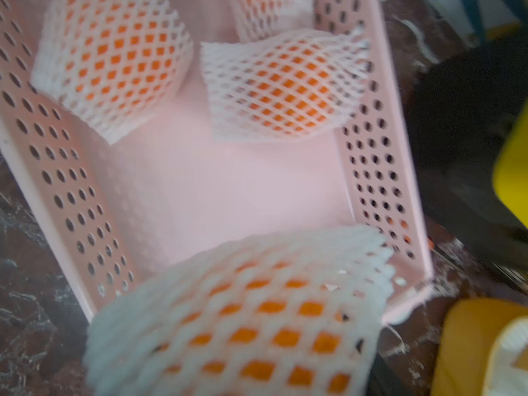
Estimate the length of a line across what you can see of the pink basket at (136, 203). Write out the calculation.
Physical span ≈ 26.5 cm
Opposite edges: (1, 152), (409, 152)
Span in pixels = 409 - 1 = 408 px
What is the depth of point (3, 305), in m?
0.197
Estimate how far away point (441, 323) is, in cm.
33.7
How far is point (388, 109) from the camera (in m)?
0.186
